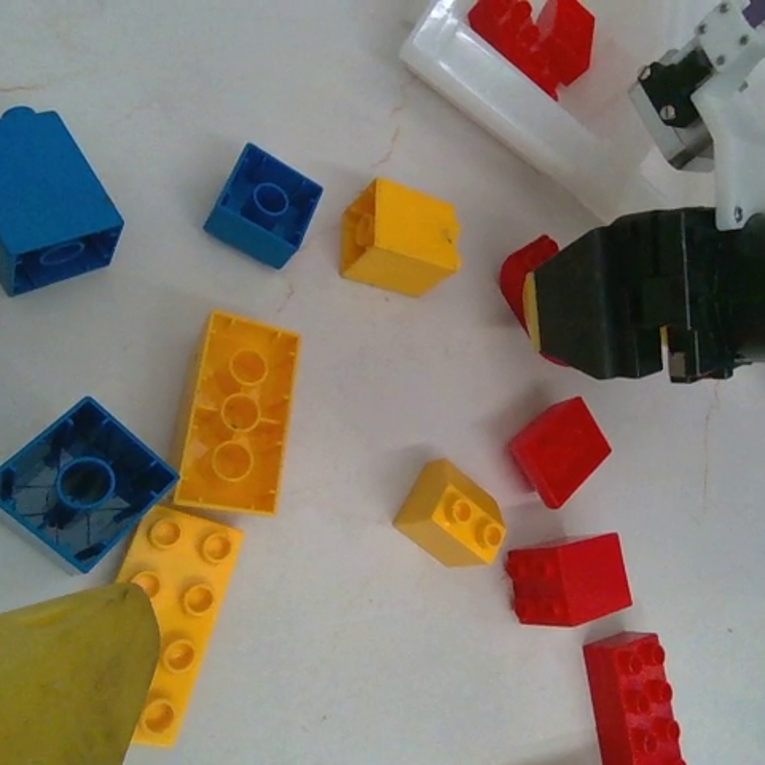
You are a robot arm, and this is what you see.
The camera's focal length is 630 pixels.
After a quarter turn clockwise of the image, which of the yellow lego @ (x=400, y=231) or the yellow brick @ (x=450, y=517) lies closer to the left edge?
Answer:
the yellow brick
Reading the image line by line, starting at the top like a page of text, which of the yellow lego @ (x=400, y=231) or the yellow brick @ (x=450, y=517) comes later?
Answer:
the yellow brick
